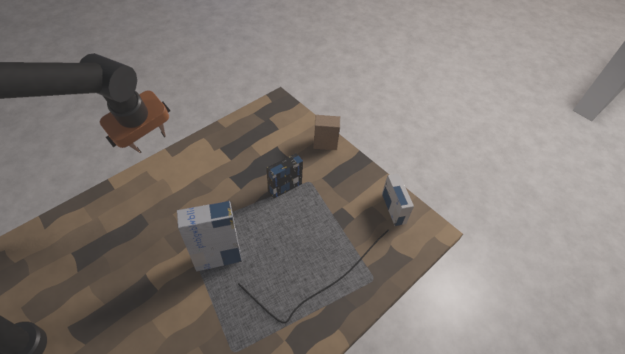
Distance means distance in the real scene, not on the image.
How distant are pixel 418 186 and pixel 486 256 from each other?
403 mm

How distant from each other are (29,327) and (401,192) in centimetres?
75.3

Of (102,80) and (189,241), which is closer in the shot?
(102,80)

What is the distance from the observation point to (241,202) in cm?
94.6

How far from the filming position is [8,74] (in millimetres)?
484

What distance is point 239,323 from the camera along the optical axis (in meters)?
0.78

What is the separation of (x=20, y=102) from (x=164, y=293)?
5.883 ft

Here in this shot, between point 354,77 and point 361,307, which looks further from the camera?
point 354,77

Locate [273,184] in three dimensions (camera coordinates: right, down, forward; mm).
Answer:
(-87, 17, 912)

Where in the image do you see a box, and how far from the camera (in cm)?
(326, 132), 100.6 cm

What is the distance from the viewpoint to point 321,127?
39.17 inches

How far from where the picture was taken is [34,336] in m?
0.71

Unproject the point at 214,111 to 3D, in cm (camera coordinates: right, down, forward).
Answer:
(-49.7, -32.9, 205.6)

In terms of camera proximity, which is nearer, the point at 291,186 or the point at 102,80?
the point at 102,80

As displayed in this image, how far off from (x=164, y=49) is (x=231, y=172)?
5.476ft

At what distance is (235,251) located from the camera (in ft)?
2.67

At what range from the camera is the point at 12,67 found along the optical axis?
49.2 centimetres

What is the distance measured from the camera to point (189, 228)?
70.9cm
